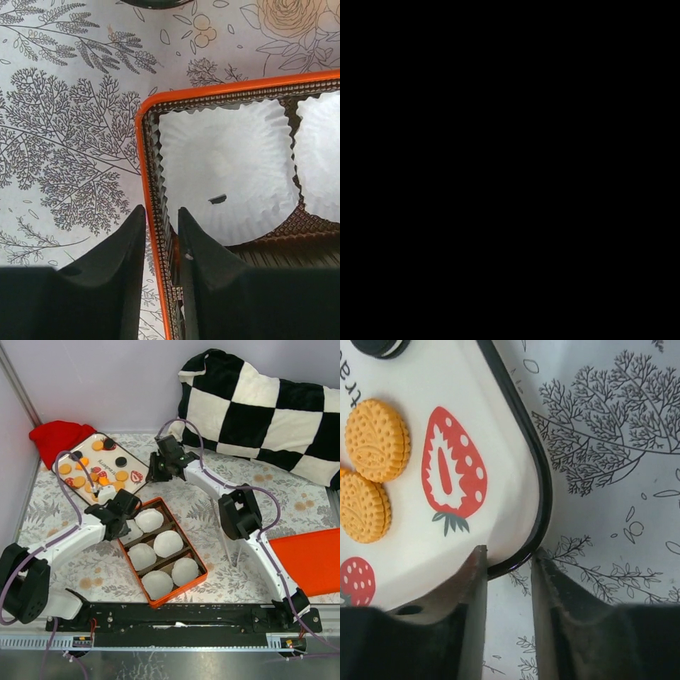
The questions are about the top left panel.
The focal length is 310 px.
The straight-line distance between the gripper tips and the orange box at (290, 81) is 87 mm.
